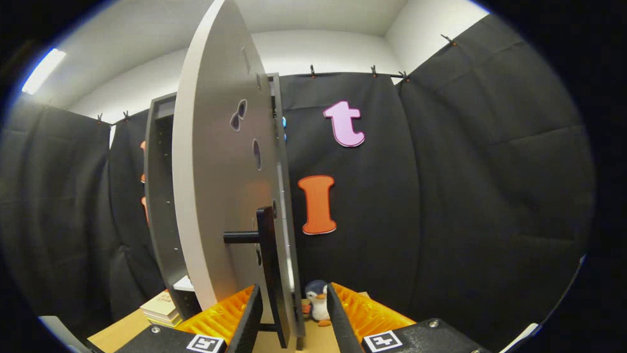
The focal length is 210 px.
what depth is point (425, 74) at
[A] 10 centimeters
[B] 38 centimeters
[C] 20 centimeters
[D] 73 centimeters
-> [D]
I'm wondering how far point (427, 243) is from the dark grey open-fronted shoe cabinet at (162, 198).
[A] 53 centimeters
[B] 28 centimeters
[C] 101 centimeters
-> [C]
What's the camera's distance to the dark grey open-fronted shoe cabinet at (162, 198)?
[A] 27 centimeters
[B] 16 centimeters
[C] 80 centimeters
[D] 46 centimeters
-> [D]
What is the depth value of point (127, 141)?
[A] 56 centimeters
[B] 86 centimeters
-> [B]
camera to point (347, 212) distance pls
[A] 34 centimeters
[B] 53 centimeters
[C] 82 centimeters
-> [C]
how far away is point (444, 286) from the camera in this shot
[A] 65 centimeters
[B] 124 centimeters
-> [A]
